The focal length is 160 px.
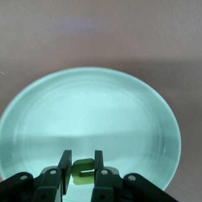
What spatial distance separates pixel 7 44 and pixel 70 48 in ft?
0.21

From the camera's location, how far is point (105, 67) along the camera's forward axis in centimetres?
17.3

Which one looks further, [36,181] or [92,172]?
[92,172]

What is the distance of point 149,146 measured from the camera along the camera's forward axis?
195 mm

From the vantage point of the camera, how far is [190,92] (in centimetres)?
18.7

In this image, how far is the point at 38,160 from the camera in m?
0.19

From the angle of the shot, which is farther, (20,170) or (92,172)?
(20,170)

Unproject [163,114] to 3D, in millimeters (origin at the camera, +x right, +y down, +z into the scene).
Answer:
(64, 14, 171)

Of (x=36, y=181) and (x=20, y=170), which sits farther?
(x=20, y=170)

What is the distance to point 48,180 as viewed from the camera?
10.8 centimetres

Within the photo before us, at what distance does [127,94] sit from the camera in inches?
6.68

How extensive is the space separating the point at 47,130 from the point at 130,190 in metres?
0.12

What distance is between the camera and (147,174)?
0.20 m

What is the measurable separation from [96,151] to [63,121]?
0.05m

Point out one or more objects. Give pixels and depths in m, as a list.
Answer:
- green plate (84, 113): 0.181 m

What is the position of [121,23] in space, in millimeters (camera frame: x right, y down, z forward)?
(20, -76, 161)

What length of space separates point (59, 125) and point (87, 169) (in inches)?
2.34

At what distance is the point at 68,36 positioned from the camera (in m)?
0.16
